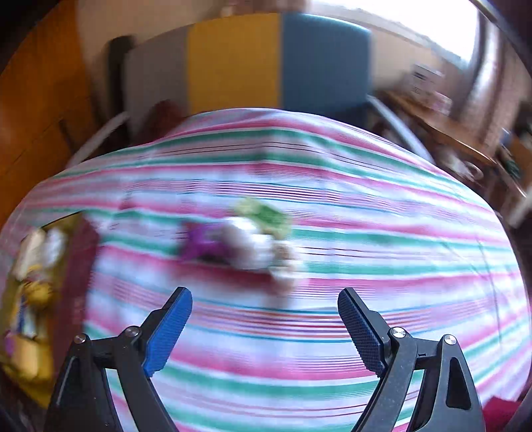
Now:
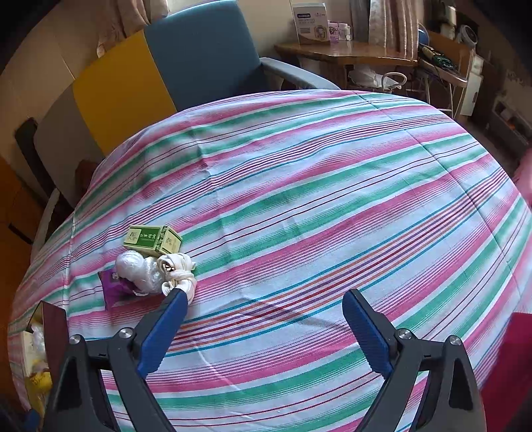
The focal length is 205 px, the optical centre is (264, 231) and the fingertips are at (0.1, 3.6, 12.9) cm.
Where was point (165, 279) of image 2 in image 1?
[274, 263]
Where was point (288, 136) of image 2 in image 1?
[394, 188]
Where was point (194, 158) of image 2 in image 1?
[316, 164]
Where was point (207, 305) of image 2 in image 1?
[304, 302]
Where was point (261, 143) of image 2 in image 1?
[373, 183]
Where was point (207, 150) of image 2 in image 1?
[330, 164]
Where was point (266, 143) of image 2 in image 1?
[377, 185]
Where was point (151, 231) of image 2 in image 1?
[267, 210]
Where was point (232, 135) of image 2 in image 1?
[351, 163]
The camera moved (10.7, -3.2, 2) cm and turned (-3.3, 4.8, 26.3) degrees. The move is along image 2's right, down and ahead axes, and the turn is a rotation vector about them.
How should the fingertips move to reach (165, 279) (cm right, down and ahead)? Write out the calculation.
In image 1: (274, 263)
Lens distortion: too large to triangulate
Depth ≈ 18.9 cm
Right of the camera ≈ -10.2 cm
Down from the camera ≈ 4.9 cm
From the fingertips = (right, down, depth) - fingertips = (-10.2, 4.9, 18.9) - (0.1, 3.6, 12.9) = (-10.3, 1.3, 6.0) cm
Would closing now pinch that exact spot? no
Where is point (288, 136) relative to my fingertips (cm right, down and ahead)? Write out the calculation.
In image 1: (394, 188)
Lens distortion: too large to triangulate
Depth ≈ 29.0 cm
Right of the camera ≈ 3.6 cm
Down from the camera ≈ -14.8 cm
From the fingertips = (right, down, depth) - fingertips = (3.6, -14.8, 29.0) - (0.1, 3.6, 12.9) = (3.5, -18.4, 16.1) cm
Would closing now pinch that exact spot? no
